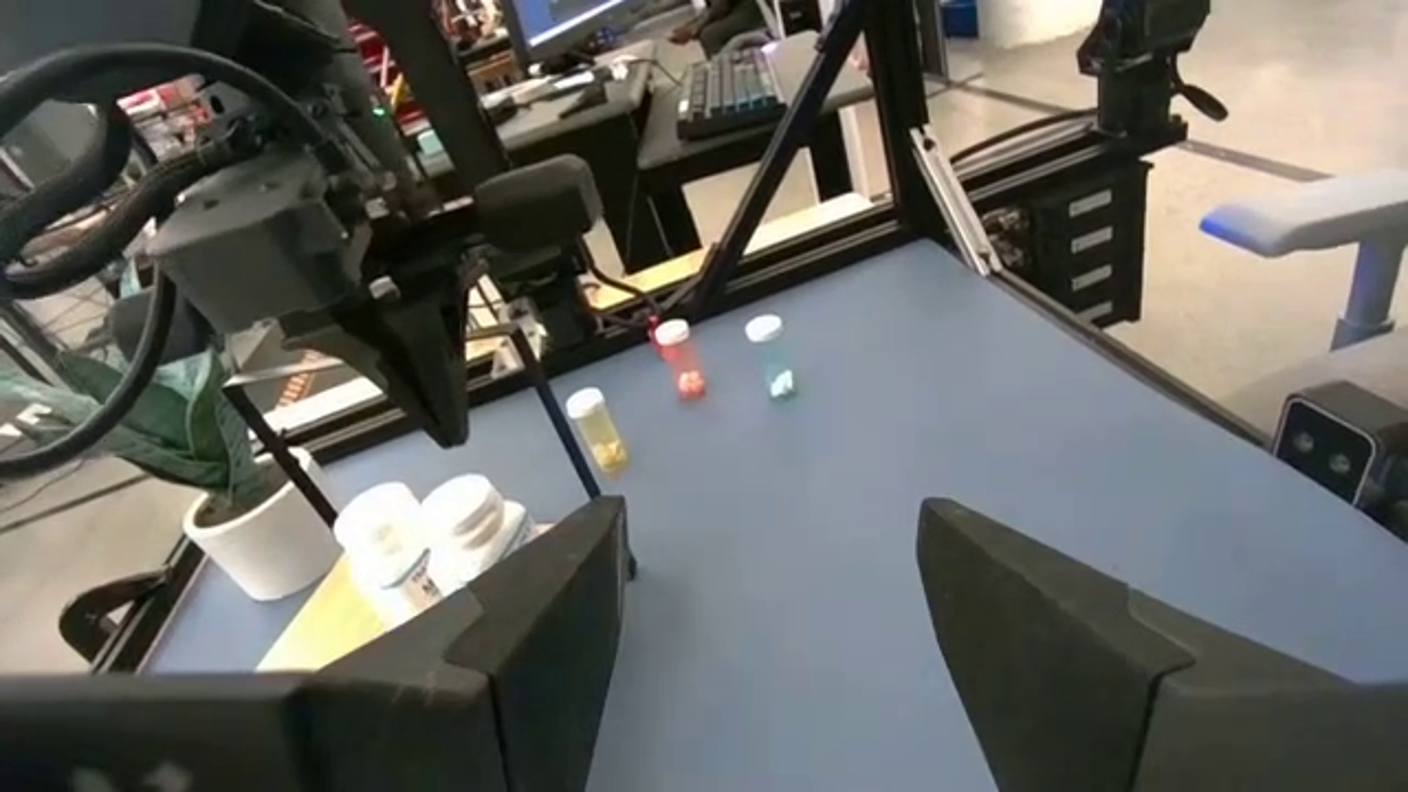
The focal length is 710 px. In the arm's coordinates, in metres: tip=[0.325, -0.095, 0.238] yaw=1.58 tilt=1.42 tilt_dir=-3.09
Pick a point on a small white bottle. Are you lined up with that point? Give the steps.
Small white bottle: pixel (379, 531)
Going straight down, the gripper lands: below the image
Gap right in the image ≈ -0.204 m
Gap up in the image ≈ 0.180 m
Image right, in the arm's axes = (cos(yaw), sin(yaw)) = (cos(1.58), sin(1.58)) = (-0.009, 1.000)
Image up, in the arm's axes = (-sin(yaw), cos(yaw)) = (-1.000, -0.009)
Move = gap right × image right + gap up × image up = -0.204 × (-0.009, 1.000) + 0.180 × (-1.000, -0.009) = (-0.178, -0.206) m
New position = tip + move = (0.325, -0.095) + (-0.178, -0.206) = (0.147, -0.301) m
Distance to move = √((-0.178)² + (-0.206)²) = 0.272 m
Lined up (within 0.02 m)? 0.272 ≥ 0.02, so no
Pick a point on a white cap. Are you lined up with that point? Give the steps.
White cap: pixel (764, 326)
Going straight down, the gripper lands: below the image
Gap right in the image ≈ -0.011 m
Gap up in the image ≈ 0.410 m
Image right, in the arm's axes = (cos(yaw), sin(yaw)) = (cos(1.58), sin(1.58)) = (-0.009, 1.000)
Image up, in the arm's axes = (-sin(yaw), cos(yaw)) = (-1.000, -0.009)
Move = gap right × image right + gap up × image up = -0.011 × (-0.009, 1.000) + 0.410 × (-1.000, -0.009) = (-0.410, -0.015) m
New position = tip + move = (0.325, -0.095) + (-0.410, -0.015) = (-0.085, -0.110) m
Distance to move = √((-0.410)² + (-0.015)²) = 0.410 m
Lined up (within 0.02 m)? 0.410 ≥ 0.02, so no
